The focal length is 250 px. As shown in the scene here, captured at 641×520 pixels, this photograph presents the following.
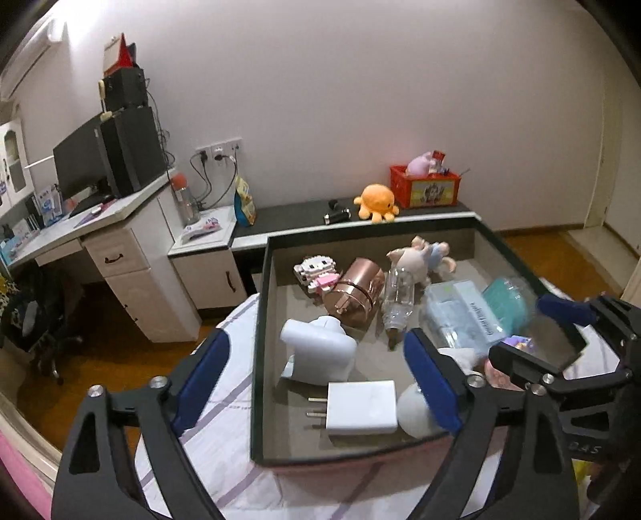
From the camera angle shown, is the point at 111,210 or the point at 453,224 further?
the point at 111,210

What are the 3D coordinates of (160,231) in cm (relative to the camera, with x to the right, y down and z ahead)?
(-64.6, -13.5, 89.2)

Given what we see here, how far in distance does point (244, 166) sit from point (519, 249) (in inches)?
76.27

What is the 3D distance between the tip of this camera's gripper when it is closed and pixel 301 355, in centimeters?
4.6

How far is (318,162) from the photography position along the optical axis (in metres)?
1.146

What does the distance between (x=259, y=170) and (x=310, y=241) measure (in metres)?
0.999

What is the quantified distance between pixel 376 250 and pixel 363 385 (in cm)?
17.0

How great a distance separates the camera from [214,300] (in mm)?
1102

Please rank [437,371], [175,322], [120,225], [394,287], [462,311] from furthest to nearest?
[175,322] > [120,225] > [394,287] > [462,311] > [437,371]

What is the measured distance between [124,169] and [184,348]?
0.877 meters

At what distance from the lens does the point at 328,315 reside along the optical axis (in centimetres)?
24.8

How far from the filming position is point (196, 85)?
2.745 feet

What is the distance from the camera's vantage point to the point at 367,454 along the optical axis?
0.323 ft

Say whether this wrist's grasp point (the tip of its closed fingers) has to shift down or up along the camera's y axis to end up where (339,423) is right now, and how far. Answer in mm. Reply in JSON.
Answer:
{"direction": "down", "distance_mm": 71}

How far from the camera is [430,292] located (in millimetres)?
214

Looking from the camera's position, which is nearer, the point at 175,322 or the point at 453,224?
the point at 453,224

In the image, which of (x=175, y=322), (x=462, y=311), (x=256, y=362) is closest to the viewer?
(x=256, y=362)

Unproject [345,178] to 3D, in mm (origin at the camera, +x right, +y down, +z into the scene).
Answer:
(160, -435, 1209)

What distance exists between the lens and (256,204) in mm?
1243

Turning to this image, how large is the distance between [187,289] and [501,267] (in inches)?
45.60

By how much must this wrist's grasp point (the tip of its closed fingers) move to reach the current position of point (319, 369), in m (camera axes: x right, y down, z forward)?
(0.004, 0.041, 0.035)

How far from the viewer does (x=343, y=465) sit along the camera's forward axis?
0.338 ft

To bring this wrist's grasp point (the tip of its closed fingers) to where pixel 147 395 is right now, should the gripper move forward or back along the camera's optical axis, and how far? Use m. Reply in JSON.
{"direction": "back", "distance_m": 0.072}

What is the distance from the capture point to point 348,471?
0.125m

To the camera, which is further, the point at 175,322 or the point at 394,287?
the point at 175,322

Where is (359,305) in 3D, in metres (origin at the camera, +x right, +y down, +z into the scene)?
(0.040, 0.037, 0.213)

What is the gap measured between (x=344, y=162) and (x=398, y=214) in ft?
1.244
